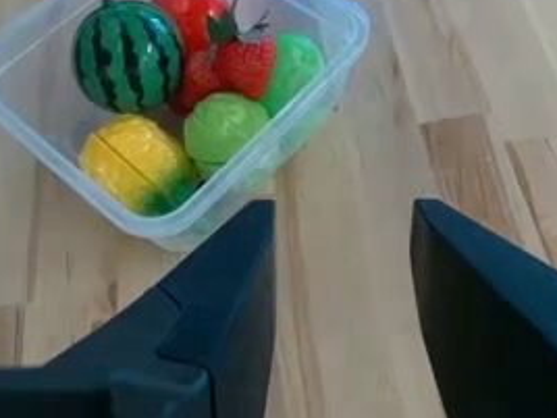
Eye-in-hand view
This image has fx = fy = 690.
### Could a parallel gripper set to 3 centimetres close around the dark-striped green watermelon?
Nope.

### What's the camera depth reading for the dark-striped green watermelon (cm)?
36.9

